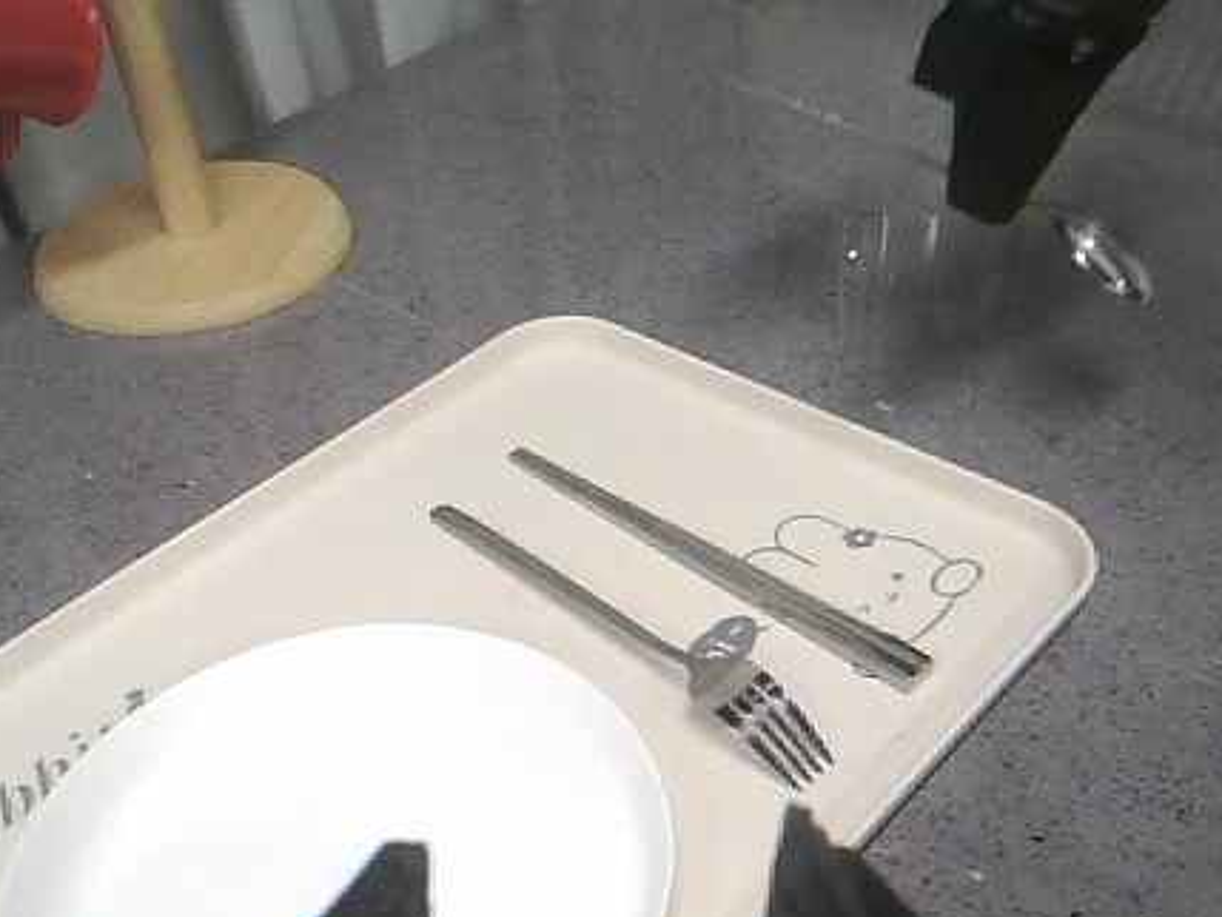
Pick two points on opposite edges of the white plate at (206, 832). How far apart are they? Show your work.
Real span ≈ 17.9 cm
Edges: (20, 851), (664, 906)
Span in pixels = √((664 - 20)² + (906 - 851)²) = 646 px
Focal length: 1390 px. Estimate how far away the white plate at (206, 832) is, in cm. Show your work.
Depth = focal length · real span / span in pixels = 1390 · 17.9 / 646 = 38.5 cm
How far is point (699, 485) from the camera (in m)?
0.520
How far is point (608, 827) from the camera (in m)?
0.395
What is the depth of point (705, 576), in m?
0.483
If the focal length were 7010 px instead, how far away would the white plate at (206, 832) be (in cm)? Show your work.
Depth = focal length · real span / span in pixels = 7010 · 17.9 / 646 = 194.2 cm
